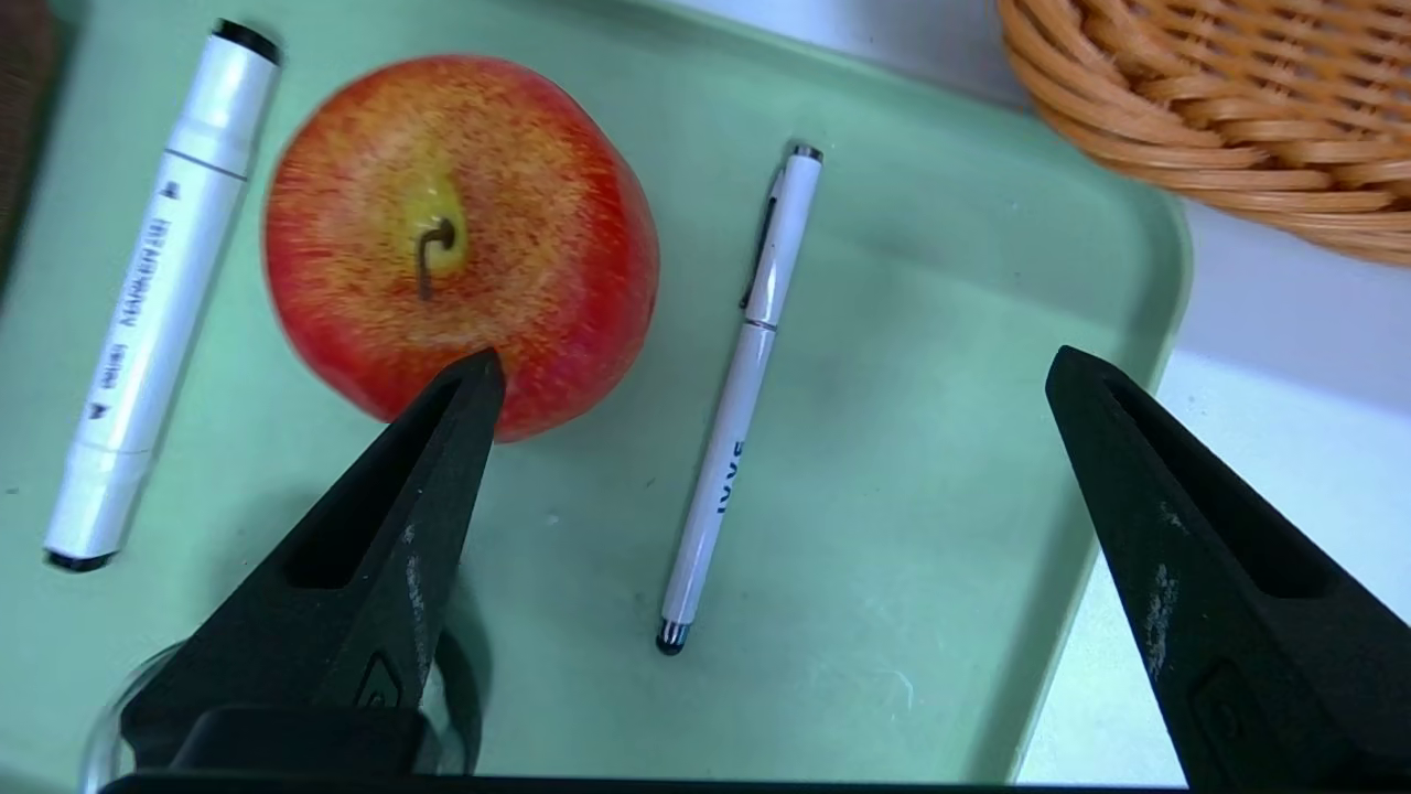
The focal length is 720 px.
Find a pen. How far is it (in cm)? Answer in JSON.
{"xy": [796, 180], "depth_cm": 19.5}
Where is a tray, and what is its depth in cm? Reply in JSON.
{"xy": [904, 555], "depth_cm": 20.5}
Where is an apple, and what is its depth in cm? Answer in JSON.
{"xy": [463, 233], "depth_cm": 13.4}
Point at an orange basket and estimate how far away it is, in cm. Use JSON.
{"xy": [1231, 97], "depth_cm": 16.4}
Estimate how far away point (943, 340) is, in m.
0.204
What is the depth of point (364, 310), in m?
0.135
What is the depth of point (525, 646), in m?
0.208
